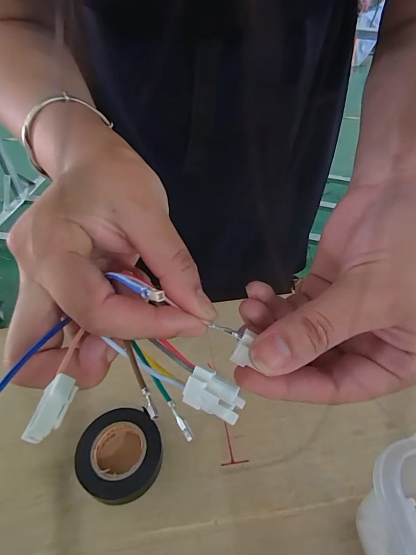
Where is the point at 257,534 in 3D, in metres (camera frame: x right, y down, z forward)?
(0.032, 0.164, 0.210)

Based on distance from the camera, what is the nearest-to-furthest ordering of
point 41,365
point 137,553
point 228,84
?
point 41,365 < point 137,553 < point 228,84

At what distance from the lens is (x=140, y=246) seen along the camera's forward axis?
15.3 cm

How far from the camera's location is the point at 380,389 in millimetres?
145

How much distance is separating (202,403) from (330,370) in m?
0.064

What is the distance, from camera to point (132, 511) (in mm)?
216

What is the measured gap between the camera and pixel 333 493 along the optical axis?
0.228m

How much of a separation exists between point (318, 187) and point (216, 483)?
16.67 inches

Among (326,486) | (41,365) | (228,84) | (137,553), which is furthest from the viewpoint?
(228,84)

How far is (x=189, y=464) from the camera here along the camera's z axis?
23.7 cm

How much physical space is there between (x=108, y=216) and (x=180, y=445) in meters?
0.181

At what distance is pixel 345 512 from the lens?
0.220 m

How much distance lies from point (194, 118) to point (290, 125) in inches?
4.70

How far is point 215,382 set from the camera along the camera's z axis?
12.7 cm

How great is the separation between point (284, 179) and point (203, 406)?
0.380 meters

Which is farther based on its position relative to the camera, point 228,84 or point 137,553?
point 228,84

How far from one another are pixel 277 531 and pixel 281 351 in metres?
0.154

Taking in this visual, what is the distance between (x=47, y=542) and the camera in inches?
7.99

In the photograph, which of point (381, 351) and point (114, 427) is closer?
point (381, 351)

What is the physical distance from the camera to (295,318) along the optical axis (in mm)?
139

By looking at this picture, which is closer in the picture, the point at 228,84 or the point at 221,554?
the point at 221,554

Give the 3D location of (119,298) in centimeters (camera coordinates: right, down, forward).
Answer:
(-3.7, 0.9, 13.7)

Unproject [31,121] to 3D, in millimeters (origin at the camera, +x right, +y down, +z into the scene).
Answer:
(-115, -102, 215)
